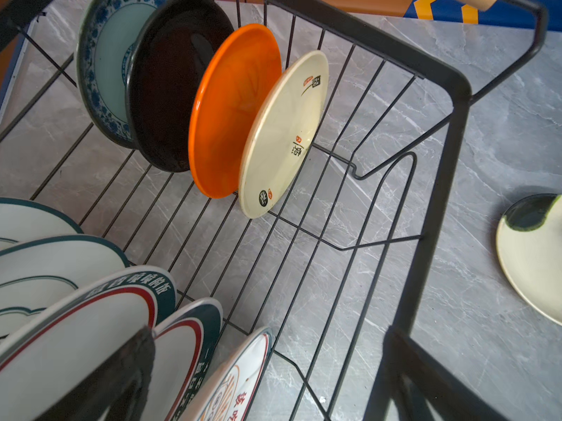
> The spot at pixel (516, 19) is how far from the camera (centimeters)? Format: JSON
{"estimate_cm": 42.6}
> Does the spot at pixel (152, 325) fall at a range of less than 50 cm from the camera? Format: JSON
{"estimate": true}
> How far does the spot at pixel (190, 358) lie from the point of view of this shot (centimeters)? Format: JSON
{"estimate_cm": 20.7}
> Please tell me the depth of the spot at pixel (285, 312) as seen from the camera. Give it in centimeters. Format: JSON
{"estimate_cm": 27.0}
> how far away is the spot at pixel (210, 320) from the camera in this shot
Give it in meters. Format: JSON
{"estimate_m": 0.207}
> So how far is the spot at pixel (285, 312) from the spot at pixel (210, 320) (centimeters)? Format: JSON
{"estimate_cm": 9.3}
